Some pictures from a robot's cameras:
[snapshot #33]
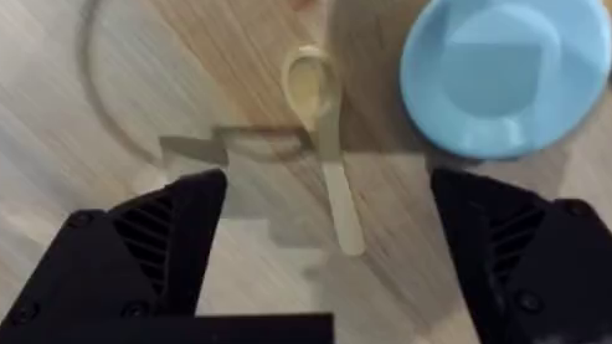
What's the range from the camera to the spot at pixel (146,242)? Approx. 147 millimeters
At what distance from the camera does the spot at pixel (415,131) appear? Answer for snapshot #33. Approx. 200 millimeters
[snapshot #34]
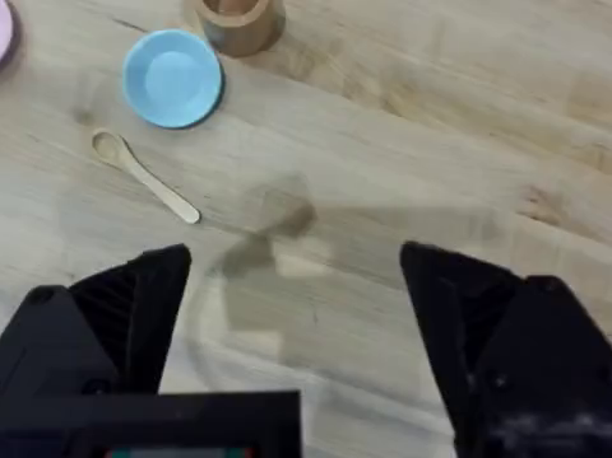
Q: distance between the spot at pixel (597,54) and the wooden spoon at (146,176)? Approx. 392 millimeters
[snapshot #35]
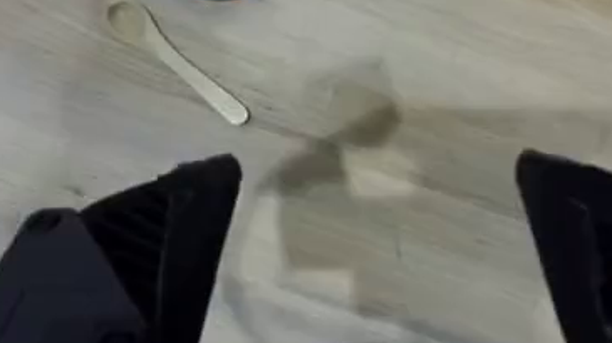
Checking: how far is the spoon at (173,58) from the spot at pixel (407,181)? Approx. 165 millimeters
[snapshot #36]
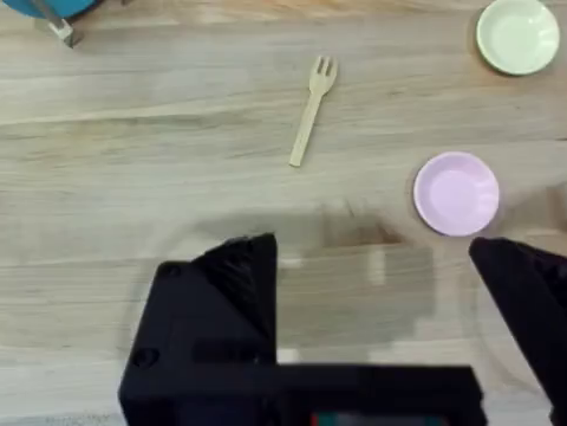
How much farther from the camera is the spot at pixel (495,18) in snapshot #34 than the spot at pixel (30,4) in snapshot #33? 211 millimeters
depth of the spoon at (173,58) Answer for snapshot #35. Approx. 387 millimeters
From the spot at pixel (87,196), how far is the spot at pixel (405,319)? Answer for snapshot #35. Approx. 212 millimeters
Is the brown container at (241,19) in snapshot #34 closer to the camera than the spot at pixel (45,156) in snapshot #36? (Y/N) Y
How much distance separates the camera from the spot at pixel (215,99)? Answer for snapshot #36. Approx. 420 millimeters
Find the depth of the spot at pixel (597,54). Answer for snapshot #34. Approx. 401 millimeters
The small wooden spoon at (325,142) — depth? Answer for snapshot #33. Approx. 205 millimeters
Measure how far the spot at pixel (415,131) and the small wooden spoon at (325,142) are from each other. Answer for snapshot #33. Approx. 40 millimeters
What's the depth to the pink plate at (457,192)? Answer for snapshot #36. Approx. 408 millimeters
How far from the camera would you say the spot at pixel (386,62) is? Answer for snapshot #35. Approx. 380 millimeters
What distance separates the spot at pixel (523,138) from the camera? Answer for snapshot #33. Approx. 188 millimeters
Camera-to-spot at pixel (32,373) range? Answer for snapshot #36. Approx. 391 millimeters
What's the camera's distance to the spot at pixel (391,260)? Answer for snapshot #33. Approx. 242 millimeters
